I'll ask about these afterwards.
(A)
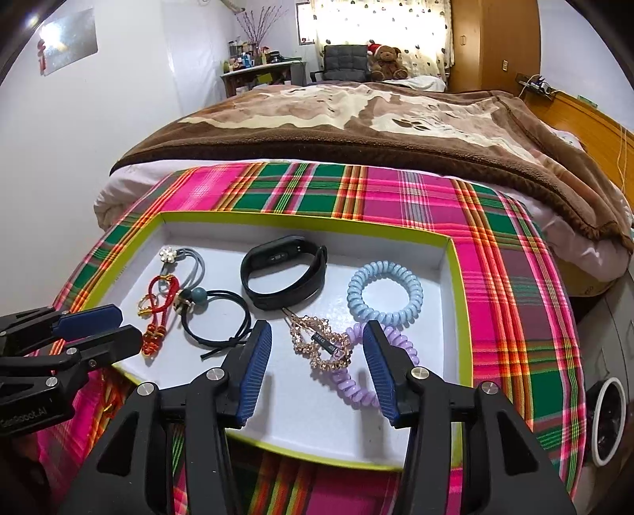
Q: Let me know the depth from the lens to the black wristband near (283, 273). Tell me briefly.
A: Approximately 18.8 cm.
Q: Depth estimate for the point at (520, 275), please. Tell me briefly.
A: 16.4 cm.
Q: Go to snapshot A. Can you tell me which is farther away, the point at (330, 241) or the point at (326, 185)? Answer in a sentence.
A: I'd go with the point at (326, 185).
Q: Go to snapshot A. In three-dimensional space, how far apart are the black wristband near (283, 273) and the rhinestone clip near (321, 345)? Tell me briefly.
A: Straight line: 7.3 cm.
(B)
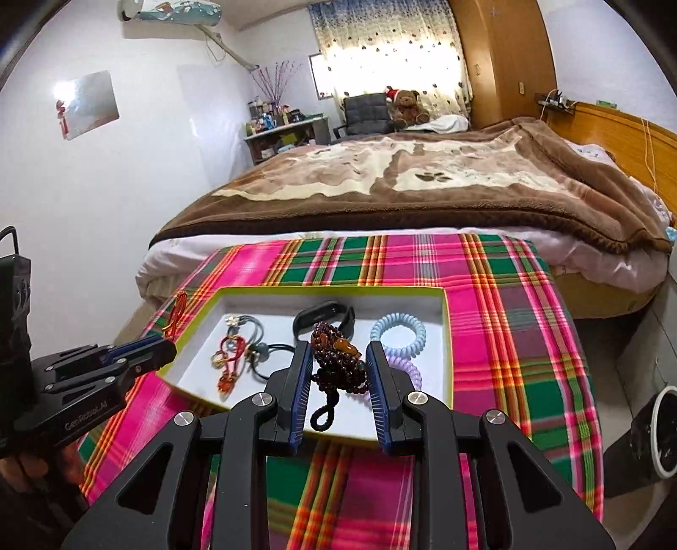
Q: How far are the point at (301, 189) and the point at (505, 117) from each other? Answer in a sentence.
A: It's about 157.4 cm.
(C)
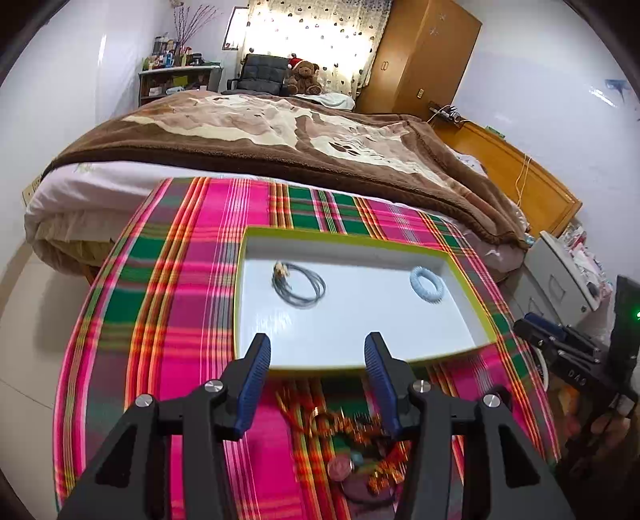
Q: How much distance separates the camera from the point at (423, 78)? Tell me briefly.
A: 137.5 cm or so.
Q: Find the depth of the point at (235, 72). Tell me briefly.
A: Close to 169.8 cm.
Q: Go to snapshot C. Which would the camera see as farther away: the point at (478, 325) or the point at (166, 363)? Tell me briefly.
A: The point at (478, 325), I'd say.
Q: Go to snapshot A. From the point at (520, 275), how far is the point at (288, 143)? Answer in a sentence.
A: I'd say 43.5 cm.
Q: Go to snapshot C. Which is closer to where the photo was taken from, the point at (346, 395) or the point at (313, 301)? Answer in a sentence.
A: The closer one is the point at (346, 395).
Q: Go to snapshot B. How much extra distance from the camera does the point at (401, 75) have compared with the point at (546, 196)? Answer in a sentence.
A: I'd say 139.5 cm.
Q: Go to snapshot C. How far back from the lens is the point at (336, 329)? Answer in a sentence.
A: I'd say 22.3 cm.
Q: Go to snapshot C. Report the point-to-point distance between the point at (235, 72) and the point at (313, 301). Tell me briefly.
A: 260.8 cm
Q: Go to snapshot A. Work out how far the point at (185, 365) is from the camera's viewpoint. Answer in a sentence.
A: Its depth is about 13.9 cm.
